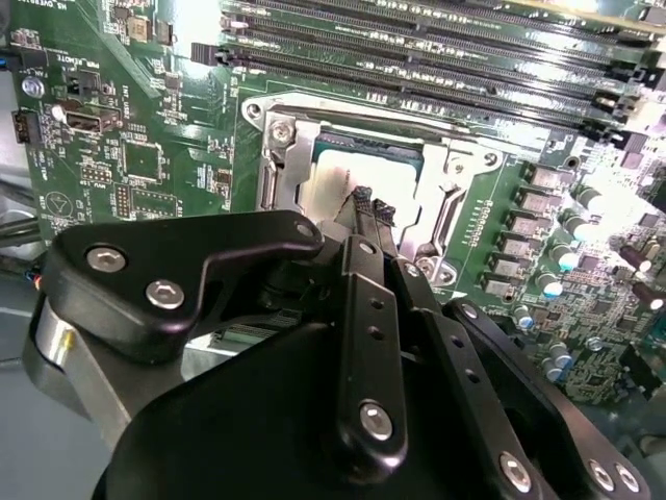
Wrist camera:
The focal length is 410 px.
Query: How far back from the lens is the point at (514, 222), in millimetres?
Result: 167 mm
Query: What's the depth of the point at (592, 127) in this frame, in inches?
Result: 5.8 in
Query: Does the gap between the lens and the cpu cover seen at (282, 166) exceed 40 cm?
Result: nope
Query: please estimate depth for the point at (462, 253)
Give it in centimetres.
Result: 18.2 cm
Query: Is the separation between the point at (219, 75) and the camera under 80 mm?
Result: nope
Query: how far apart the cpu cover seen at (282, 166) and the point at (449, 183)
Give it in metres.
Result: 0.067 m
